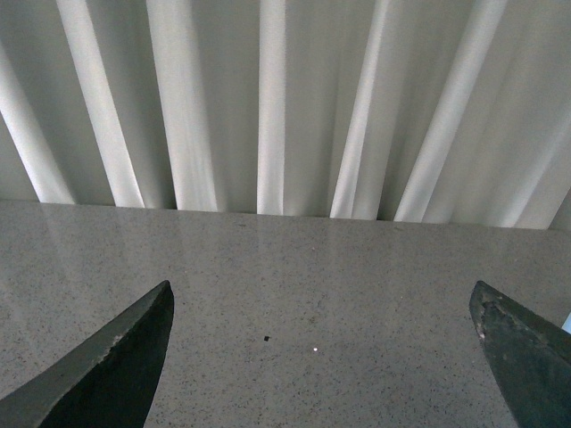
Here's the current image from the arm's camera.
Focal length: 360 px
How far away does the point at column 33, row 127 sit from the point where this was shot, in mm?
582 millimetres.
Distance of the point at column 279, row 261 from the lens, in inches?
21.2 inches.
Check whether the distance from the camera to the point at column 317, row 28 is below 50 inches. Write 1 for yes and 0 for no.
1
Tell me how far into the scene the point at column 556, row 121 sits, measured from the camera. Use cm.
52.5 centimetres.
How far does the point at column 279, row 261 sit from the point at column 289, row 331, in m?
0.135 metres.
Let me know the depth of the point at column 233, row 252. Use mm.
557 millimetres.
